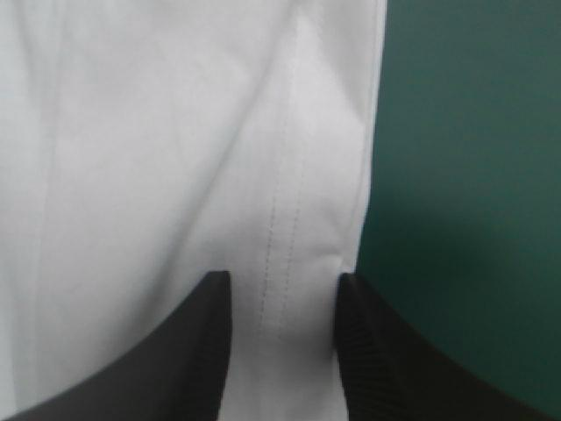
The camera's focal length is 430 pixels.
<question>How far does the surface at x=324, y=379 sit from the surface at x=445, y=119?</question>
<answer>around 3 inches</answer>
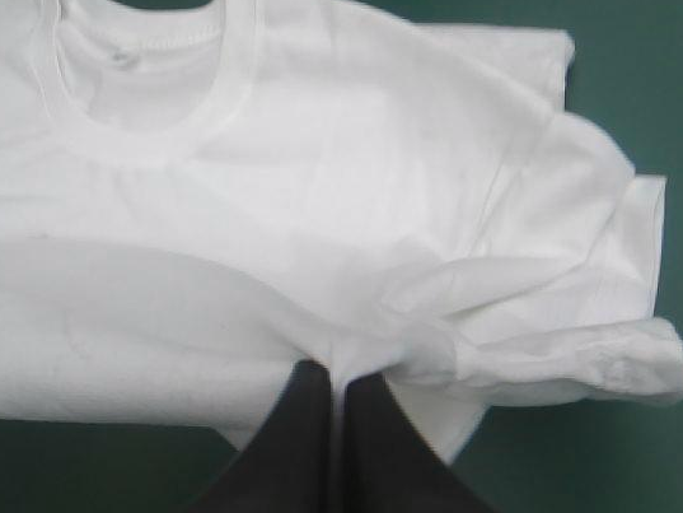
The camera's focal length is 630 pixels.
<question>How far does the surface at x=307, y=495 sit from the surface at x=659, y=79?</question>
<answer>around 11 inches</answer>
